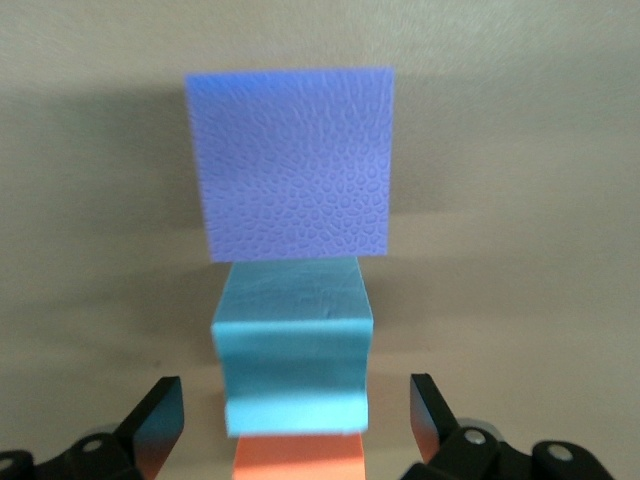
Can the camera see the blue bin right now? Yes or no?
no

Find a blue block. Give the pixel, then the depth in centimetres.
(293, 344), 13.1 cm

